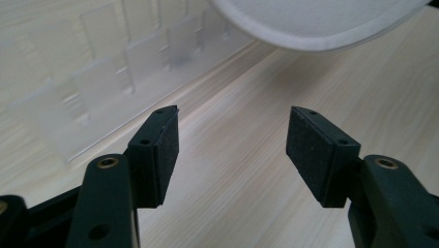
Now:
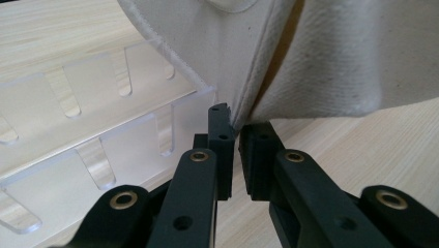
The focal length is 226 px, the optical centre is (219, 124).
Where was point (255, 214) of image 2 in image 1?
[239, 110]
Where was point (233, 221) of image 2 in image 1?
[224, 116]
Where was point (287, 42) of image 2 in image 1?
out of view
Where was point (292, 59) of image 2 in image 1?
out of view
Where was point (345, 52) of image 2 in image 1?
out of view
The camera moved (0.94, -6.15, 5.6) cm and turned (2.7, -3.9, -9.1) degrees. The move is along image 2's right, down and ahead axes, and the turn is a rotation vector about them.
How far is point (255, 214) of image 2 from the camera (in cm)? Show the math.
Same point in image 1: (239, 110)
Lens distortion: small
Corrected for the turn = (239, 110) rotated by (-2.7, 3.9, 9.1) degrees = (256, 125)
Shift in y = 125 - 214 = -89 px
Pixels from centre = 125 - 124 = 1 px
Depth = (focal length * move down - pixels from centre * move ahead) / shift = (226 * (-6.15) - 1 * 5.6) / (-89) = (-1389.9 - 5.6) / (-89) = -1395.5 / (-89) = 15.7 cm
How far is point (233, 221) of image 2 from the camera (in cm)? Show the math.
Same point in image 1: (224, 116)
Lens distortion: small
Corrected for the turn = (224, 116) rotated by (-2.7, 3.9, 9.1) degrees = (240, 129)
Shift in y = 129 - 221 = -92 px
Pixels from centre = 129 - 124 = 5 px
Depth = (focal length * move down - pixels from centre * move ahead) / shift = (226 * (-6.15) - 5 * 5.6) / (-92) = (-1389.9 - 28) / (-92) = -1417.9 / (-92) = 15.4 cm
